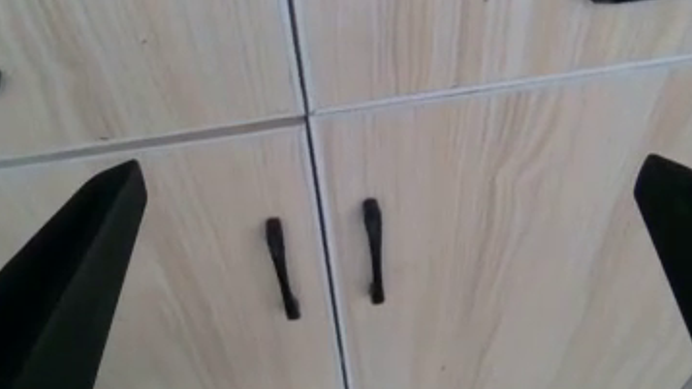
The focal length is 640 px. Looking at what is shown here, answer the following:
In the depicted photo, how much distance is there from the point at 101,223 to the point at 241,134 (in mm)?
343

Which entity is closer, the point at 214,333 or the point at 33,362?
the point at 33,362

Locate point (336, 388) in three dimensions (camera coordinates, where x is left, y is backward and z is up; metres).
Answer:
(0.012, -0.741, -0.226)

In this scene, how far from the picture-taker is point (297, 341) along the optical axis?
65.4 cm

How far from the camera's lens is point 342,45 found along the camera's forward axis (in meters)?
0.399

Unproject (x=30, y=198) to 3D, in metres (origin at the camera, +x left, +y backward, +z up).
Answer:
(0.224, -0.453, -0.003)

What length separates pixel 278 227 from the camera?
1.649ft

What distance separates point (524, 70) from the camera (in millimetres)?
435

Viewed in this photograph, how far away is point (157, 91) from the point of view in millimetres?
396

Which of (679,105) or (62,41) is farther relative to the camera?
(679,105)

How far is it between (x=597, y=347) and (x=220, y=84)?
0.589 meters

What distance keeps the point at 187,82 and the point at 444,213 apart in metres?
0.236

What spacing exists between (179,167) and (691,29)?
13.95 inches

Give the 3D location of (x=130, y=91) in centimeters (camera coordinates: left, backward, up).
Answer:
(13.1, -39.2, 6.2)

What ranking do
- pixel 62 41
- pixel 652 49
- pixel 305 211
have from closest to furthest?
pixel 62 41 → pixel 652 49 → pixel 305 211

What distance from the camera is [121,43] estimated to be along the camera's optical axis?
0.363 meters

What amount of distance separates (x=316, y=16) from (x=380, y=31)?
4.4 centimetres

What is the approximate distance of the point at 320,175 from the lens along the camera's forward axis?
1.558 feet

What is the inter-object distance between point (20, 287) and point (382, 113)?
0.366 m

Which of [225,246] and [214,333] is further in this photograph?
[214,333]

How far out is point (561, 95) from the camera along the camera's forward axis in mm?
449

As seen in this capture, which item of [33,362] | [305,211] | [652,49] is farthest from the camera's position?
[305,211]

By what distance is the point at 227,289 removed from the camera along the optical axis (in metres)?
0.572
